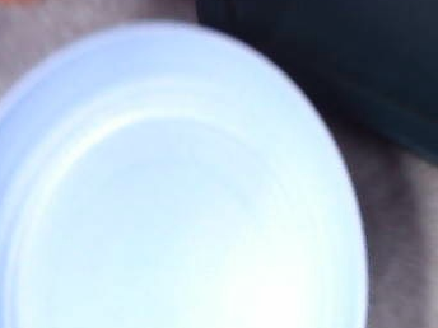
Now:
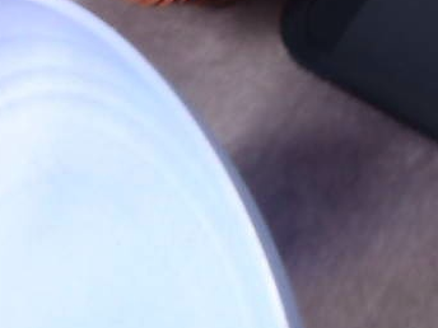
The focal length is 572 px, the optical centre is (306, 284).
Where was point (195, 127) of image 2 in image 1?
moved
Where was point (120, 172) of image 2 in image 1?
out of view
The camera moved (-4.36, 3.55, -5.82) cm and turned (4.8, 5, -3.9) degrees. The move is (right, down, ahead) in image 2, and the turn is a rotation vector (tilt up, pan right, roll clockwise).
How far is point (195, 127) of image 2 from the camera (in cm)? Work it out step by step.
In image 1: it moved, so can't triangulate
Depth ≈ 10.3 cm
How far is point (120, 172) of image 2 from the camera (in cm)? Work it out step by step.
In image 1: out of view, so can't triangulate
Depth ≈ 14.7 cm
